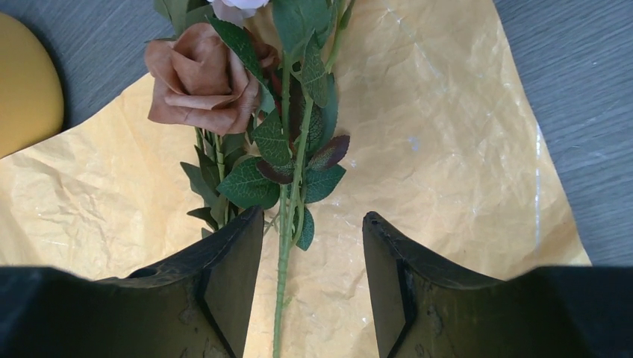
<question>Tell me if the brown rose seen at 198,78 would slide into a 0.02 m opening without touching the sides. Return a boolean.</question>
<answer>false</answer>
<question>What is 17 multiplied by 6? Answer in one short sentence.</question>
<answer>17 multiplied by 6 is 102.</answer>
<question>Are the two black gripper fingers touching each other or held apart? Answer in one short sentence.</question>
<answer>The two gripper fingers are held apart.</answer>
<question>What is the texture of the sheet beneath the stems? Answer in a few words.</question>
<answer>Crinkled, like wrinkled paper</answer>
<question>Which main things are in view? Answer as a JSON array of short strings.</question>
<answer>["brownish-pink rose", "pale lilac flower", "green stems and leaves", "tan paper sheet", "yellow rounded object", "dark grey surface", "black gripper fingers"]</answer>
